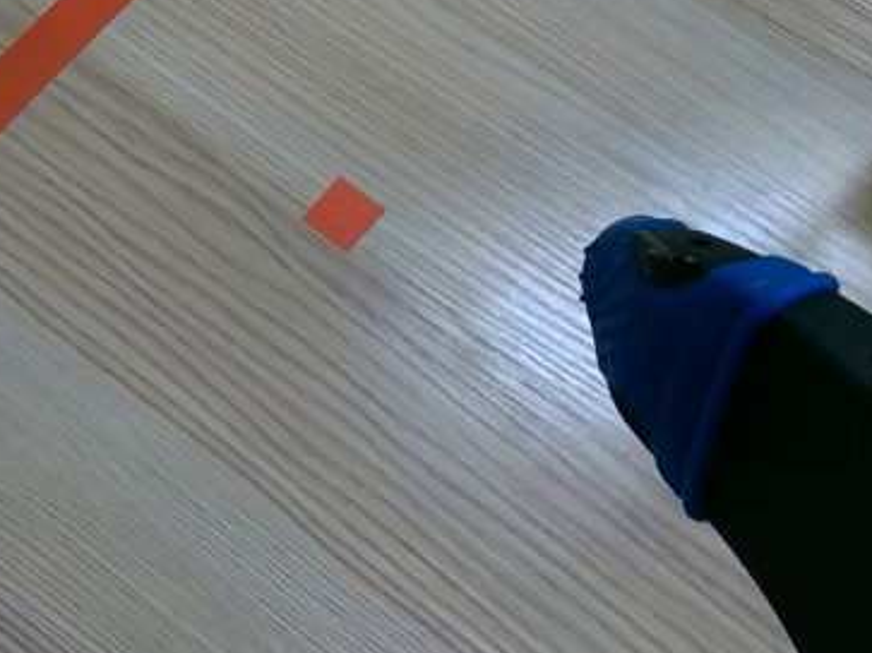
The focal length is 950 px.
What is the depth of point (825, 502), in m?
0.078
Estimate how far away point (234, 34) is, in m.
0.338
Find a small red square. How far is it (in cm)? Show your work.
Position in the image: (342, 217)
Edges: (324, 237), (361, 193)
Span in pixels = sqrt((361 - 324)^2 + (237 - 193)^2) = 57 px
Actual span: about 2.0 cm
Distance from the camera = focal length * actual span / span in pixels = 950 * 2.0 / 57 = 33.3 cm
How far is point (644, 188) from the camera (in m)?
0.331
